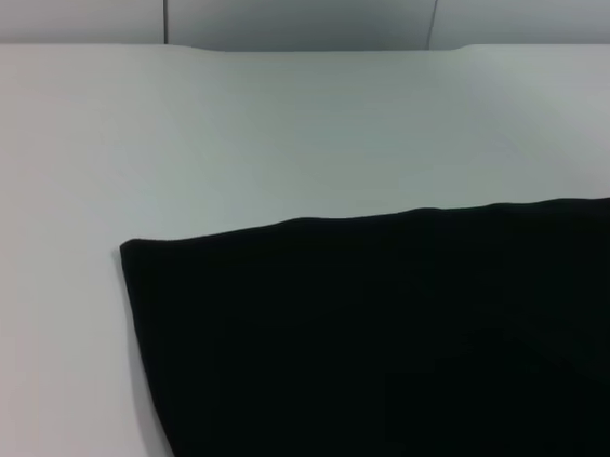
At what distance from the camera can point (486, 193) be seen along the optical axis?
51.1 centimetres

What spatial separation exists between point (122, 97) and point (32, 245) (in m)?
0.25

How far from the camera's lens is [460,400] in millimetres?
325

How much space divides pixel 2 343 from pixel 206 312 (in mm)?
103

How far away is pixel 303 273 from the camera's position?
1.308 ft

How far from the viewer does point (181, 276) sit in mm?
388

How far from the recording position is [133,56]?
717 millimetres

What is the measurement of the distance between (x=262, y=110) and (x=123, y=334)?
322 millimetres

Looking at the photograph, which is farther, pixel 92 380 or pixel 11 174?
pixel 11 174

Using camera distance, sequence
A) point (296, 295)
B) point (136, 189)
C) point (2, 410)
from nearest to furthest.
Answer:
point (2, 410) → point (296, 295) → point (136, 189)

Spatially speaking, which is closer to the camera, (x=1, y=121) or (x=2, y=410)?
(x=2, y=410)

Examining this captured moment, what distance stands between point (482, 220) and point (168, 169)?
9.27 inches

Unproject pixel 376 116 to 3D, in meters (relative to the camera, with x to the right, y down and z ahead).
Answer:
(0.068, -0.107, 0.628)

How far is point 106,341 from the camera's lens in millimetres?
339

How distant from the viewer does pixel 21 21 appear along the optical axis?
69.4 cm

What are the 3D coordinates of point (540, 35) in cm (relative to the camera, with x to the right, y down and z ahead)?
(32.0, -26.4, 91.2)

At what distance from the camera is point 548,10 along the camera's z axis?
2.945ft
